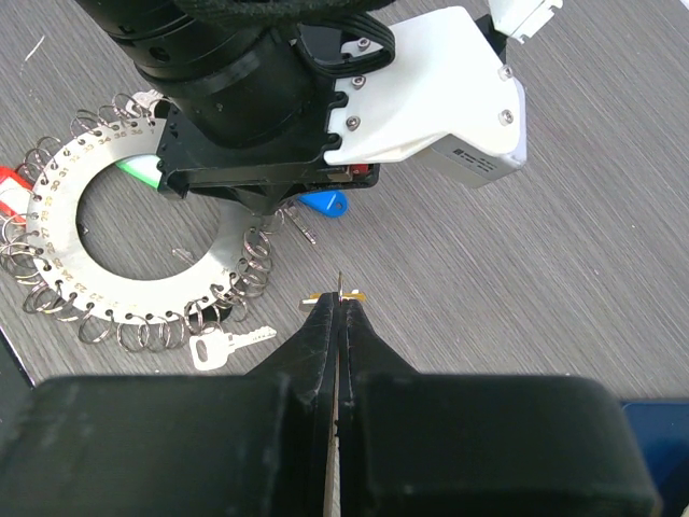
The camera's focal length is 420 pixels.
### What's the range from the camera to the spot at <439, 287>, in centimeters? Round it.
31 cm

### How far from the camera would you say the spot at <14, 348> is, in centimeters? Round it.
24 cm

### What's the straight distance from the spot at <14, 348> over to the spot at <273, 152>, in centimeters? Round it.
20 cm

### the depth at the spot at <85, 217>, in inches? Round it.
10 in

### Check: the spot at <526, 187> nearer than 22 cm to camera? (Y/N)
N

